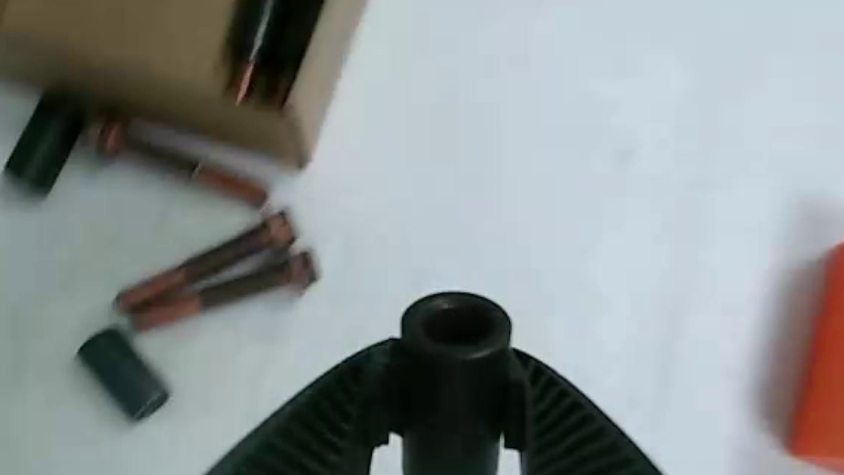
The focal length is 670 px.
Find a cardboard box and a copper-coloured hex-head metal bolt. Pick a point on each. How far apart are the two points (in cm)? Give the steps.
Cardboard box: pixel (109, 5), depth ≈ 29.0 cm
Copper-coloured hex-head metal bolt: pixel (273, 232), depth ≈ 27.0 cm
Difference in the image plane ≈ 12.6 cm
Depth difference = 29.0 − 27.0 = 2.0 cm
Straight-line distance = √(difference in the image plane² + depth difference²) = √(12.6² + 2.0²) = 12.8 cm
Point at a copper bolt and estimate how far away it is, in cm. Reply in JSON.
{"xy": [114, 143], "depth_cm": 27.0}
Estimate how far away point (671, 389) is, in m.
0.292
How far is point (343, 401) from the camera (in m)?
0.113
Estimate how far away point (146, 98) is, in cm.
25.9
